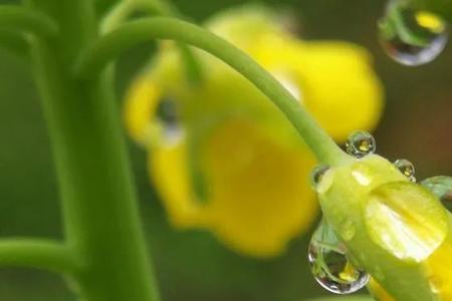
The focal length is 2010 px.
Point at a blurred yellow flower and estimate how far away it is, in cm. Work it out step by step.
Pixel: (248, 129)
Edge pixels: (166, 208), (349, 43)
Span in the image = sqrt((349 - 166)**2 + (208 - 43)**2) = 246 px
Physical span ~ 1.2 cm
Distance = focal length * physical span / span in the image = 2010 * 1.2 / 246 = 9.8 cm
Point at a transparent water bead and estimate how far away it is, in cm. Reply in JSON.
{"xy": [333, 263], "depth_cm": 6.6}
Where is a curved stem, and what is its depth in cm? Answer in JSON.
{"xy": [222, 53], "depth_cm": 6.8}
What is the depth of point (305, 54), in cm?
9.9
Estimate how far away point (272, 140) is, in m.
0.094
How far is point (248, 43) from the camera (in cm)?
9.7
